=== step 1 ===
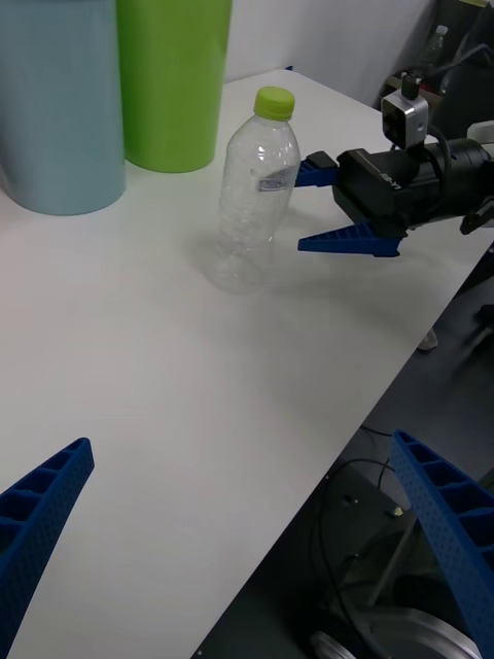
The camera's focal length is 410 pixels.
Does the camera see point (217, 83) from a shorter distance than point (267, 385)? No
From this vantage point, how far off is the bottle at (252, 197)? The bottle at (252, 197) sits about 35.6 cm away.
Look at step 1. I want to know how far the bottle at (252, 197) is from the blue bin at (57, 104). About 22.5 cm, straight-line.
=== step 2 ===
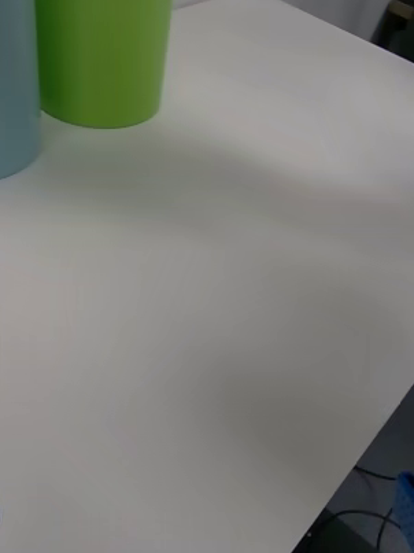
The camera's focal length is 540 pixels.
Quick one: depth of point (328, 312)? 46.3 cm or so.
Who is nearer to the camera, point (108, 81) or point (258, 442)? Point (258, 442) is in front.
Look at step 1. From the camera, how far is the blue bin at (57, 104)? The blue bin at (57, 104) sits about 39.7 cm away.
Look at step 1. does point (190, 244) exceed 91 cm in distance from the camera No
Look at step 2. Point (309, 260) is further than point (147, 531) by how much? It's 20.7 cm deeper.
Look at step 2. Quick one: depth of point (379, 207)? Its depth is about 59.4 cm.
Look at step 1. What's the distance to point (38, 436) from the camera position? Estimated at 32.4 cm.
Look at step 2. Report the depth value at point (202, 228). Point (202, 228) sits about 52.1 cm away.
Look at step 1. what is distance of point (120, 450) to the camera 32.5 cm or so.
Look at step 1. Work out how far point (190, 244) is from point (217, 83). That's roughly 22.7 cm.
